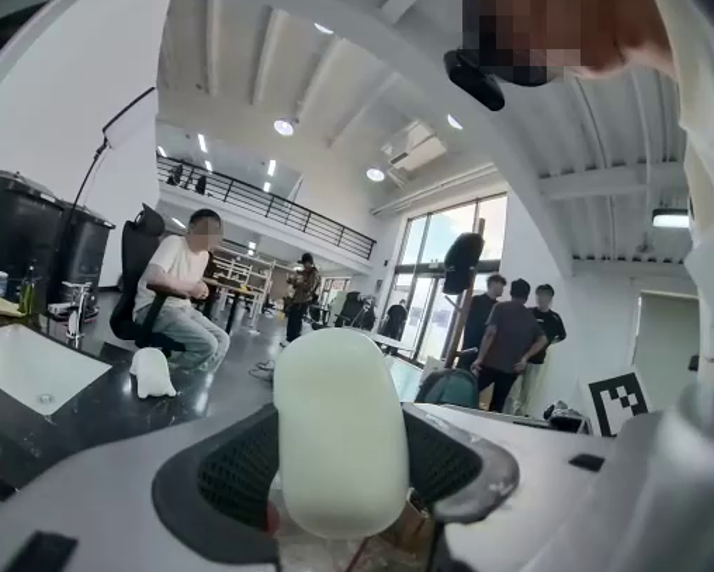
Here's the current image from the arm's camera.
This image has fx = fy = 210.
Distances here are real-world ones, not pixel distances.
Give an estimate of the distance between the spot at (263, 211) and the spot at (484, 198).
Approximately 19.9 feet.
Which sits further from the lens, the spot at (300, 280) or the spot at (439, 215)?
The spot at (439, 215).
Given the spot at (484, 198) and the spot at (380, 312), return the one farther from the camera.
The spot at (380, 312).
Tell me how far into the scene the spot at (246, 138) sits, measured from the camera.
Approximately 16.8 feet.
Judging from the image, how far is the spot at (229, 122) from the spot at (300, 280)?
Approximately 18.2 feet.
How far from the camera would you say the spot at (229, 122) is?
Approximately 15.4 feet.
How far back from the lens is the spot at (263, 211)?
Approximately 19.5 feet.
